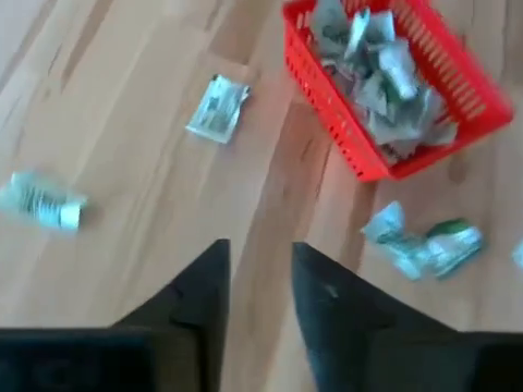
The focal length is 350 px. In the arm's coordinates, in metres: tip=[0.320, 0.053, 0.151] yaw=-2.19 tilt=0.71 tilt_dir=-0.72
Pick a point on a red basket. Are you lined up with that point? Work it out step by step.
Red basket: at (478, 108)
Where the gripper would land if it went straight down: (228, 301)
Offset right in the picture ≈ 0.188 m
Offset up in the picture ≈ 0.140 m
Picture right, in the arm's axes = (cos(yaw), sin(yaw)) = (cos(-2.19), sin(-2.19)) = (-0.580, -0.814)
Picture up, in the arm's axes = (-sin(yaw), cos(yaw)) = (0.814, -0.580)
Move = offset right × picture right + offset up × picture up = 0.188 × (-0.580, -0.814) + 0.140 × (0.814, -0.580) = (0.005, -0.234) m
Target = tip + move = (0.320, 0.053) + (0.005, -0.234) = (0.325, -0.181) m
Distance to move = √(0.005² + (-0.234)²) = 0.234 m
Lined up (within 0.02 m)? 0.234 ≥ 0.02, so no
